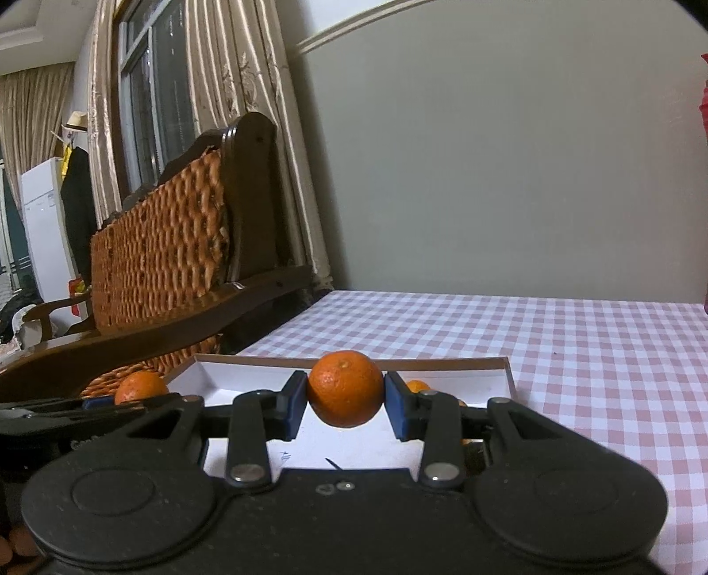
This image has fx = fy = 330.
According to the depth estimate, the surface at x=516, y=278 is 49.0cm from the camera.
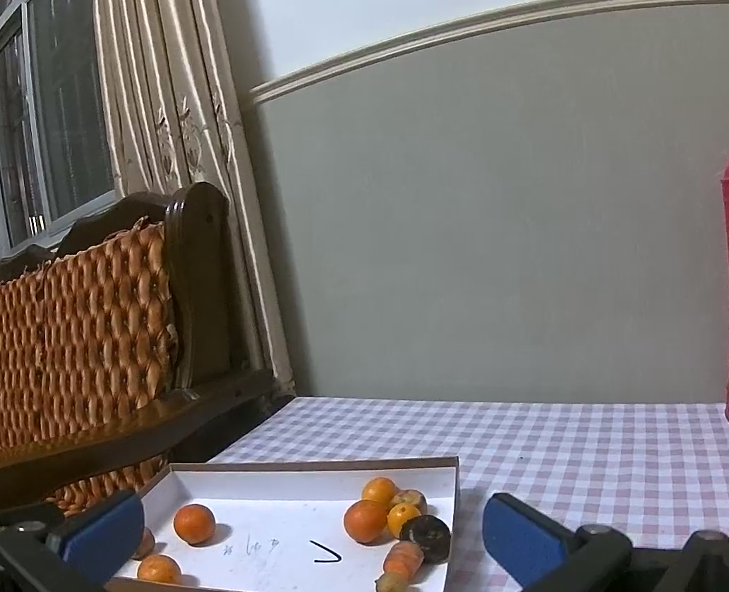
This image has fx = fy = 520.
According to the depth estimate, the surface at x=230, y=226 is 88.9cm from the camera.
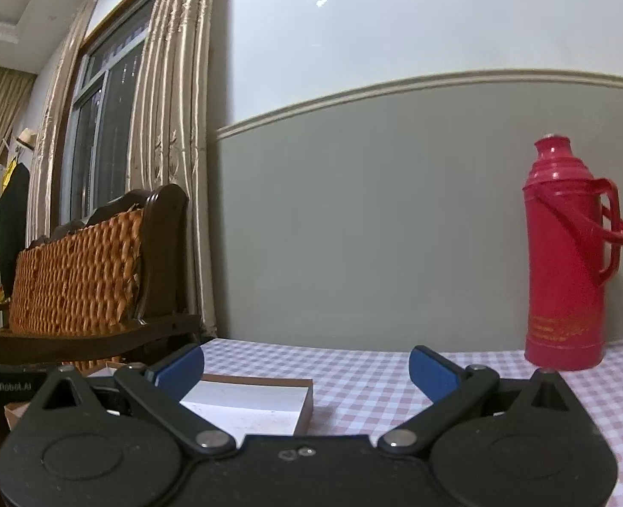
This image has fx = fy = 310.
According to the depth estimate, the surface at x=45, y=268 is 100.7cm from the camera.
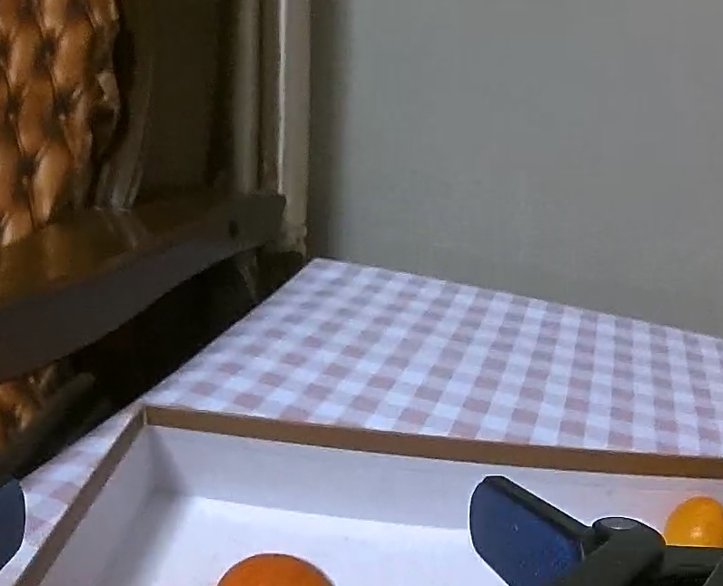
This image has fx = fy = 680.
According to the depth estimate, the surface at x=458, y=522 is 27.6cm from the camera.
